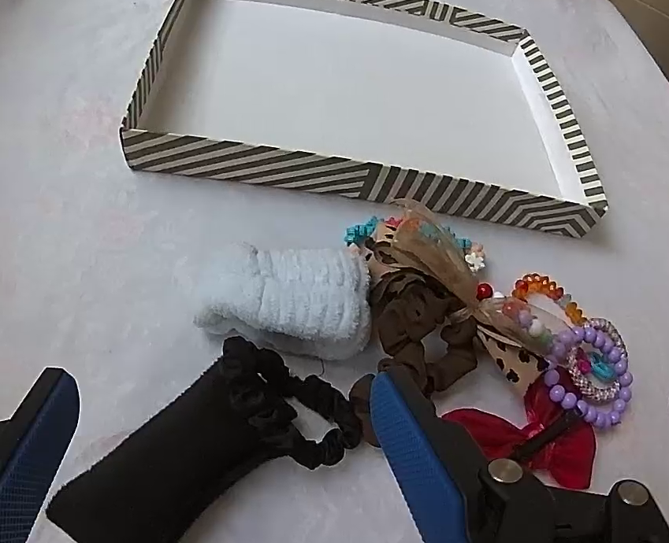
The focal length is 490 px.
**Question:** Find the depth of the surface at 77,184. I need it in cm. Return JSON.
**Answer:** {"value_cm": 26.3}

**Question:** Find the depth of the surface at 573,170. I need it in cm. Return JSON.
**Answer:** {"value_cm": 34.8}

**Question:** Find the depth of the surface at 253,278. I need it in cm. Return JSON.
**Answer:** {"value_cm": 21.7}

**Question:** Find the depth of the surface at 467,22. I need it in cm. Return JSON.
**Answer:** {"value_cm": 41.6}

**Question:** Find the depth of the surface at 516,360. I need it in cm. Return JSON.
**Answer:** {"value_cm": 23.6}

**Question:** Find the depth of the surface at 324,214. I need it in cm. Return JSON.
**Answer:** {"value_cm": 29.1}

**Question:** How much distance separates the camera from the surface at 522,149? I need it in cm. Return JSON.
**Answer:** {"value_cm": 37.1}

